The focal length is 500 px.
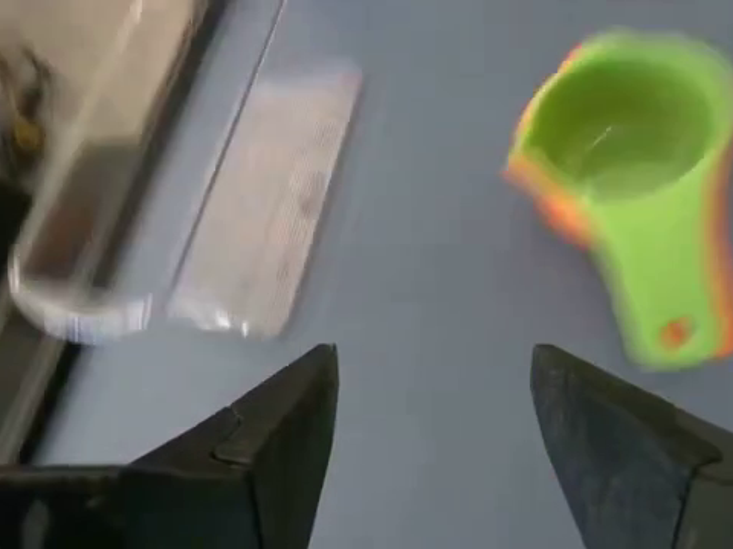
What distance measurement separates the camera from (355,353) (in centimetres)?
30.1

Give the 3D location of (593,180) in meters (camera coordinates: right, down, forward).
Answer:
(0.117, -0.049, 0.250)

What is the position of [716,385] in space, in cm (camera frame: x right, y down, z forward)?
(15.3, 4.9, 20.7)

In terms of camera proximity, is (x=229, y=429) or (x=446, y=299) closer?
(x=229, y=429)

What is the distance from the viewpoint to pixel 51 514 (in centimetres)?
3.7

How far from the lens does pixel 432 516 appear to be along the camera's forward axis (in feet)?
0.80

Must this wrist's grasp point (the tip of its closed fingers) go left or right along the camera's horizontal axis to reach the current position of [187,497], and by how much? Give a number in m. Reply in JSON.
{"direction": "left", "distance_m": 0.032}

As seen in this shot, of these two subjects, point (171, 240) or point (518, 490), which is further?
point (171, 240)

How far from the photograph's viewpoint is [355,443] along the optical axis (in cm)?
28.0

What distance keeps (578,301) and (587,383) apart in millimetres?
182

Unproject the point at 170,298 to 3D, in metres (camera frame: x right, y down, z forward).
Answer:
(-0.153, 0.019, 0.394)

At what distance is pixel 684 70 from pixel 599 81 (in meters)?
0.04

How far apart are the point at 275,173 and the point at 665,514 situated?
369 mm

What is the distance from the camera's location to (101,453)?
1.207 ft

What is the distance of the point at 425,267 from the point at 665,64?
158mm

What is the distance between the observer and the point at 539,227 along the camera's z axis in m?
0.27

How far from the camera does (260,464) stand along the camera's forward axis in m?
0.06

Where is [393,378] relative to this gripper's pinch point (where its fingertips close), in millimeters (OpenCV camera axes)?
(0, 40, 175)

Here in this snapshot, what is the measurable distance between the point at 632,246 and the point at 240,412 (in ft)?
0.57

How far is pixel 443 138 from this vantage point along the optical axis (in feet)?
1.09

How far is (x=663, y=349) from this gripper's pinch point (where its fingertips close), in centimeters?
12.3

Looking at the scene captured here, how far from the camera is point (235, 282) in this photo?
0.37 meters

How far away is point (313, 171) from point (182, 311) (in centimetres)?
14.6

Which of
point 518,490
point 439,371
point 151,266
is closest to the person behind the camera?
point 518,490

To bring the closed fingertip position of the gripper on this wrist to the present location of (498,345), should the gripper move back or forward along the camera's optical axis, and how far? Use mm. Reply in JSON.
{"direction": "forward", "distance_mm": 152}

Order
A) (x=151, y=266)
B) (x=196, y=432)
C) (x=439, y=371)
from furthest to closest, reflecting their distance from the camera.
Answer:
(x=151, y=266) > (x=439, y=371) > (x=196, y=432)

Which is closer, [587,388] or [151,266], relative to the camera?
[587,388]
